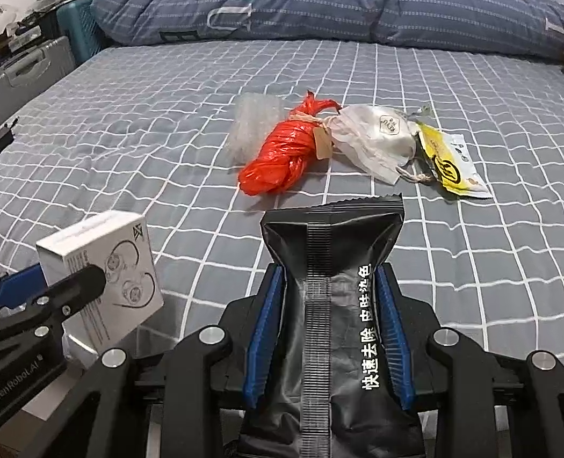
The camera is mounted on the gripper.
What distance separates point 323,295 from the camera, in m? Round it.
0.11 meters.
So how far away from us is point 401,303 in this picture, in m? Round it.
0.09 meters.
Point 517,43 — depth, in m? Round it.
0.63 meters.
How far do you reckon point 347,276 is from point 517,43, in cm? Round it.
96 centimeters.
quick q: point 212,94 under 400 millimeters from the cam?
No.
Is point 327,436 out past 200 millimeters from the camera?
No.
